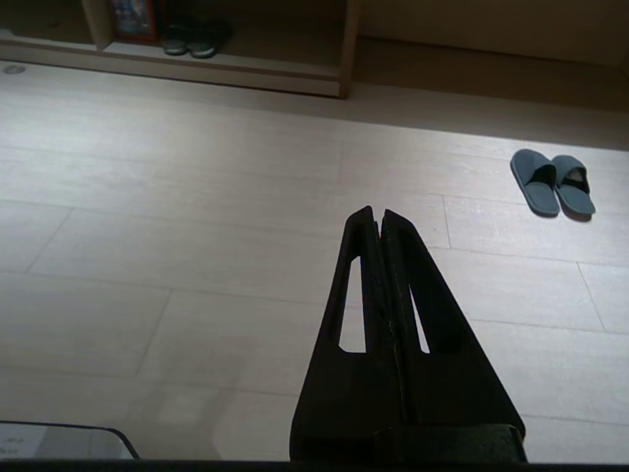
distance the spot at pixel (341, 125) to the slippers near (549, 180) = 25.1 inches
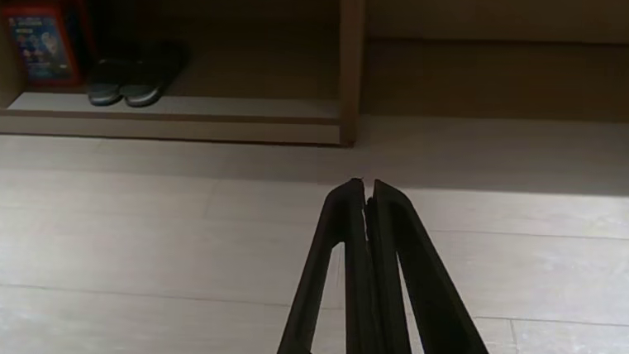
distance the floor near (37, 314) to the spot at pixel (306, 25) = 40.0 inches
